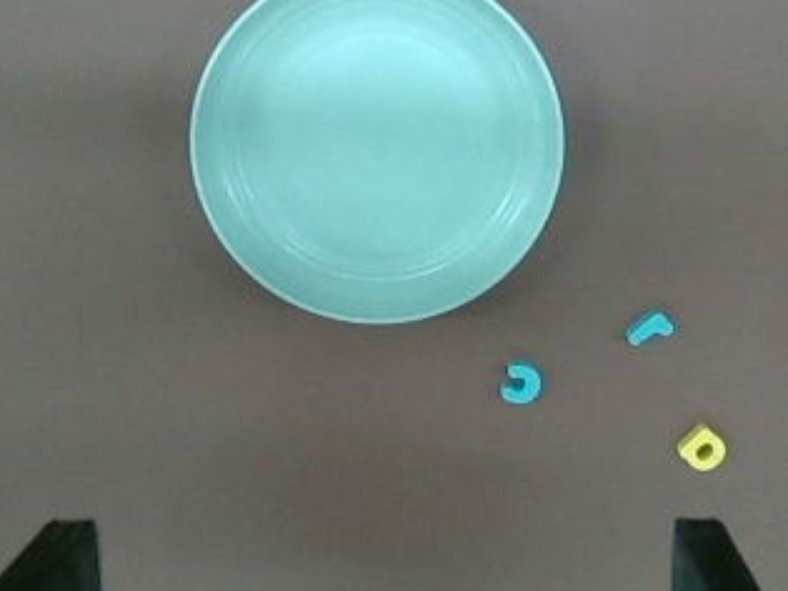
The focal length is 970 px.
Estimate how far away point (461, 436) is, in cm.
58.8
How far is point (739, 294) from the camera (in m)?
0.575
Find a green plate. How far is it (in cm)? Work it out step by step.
Position in the image: (378, 126)
Edges: (191, 141), (561, 141)
Apparent size = 561 - 191 = 370 px
True size ≈ 19.7 cm
Depth = focal length × true size / apparent size = 970 × 19.7 / 370 = 51.6 cm
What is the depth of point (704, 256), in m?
0.568
